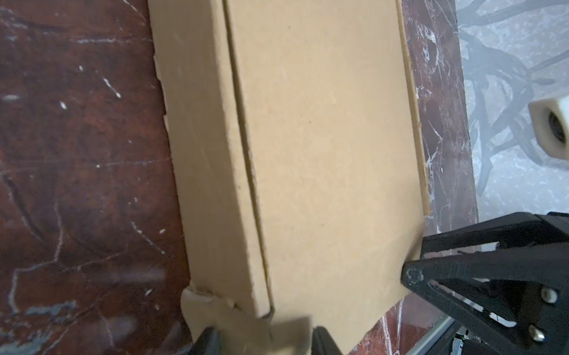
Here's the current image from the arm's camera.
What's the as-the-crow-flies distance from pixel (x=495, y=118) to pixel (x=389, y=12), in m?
0.528m
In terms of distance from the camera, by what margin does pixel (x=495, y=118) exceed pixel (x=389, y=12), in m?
0.386m
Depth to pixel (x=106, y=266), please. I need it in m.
0.090m
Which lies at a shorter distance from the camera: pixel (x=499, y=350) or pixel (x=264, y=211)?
Pixel (x=264, y=211)
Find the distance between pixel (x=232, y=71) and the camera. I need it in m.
0.086m
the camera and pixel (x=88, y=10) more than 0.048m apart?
Yes
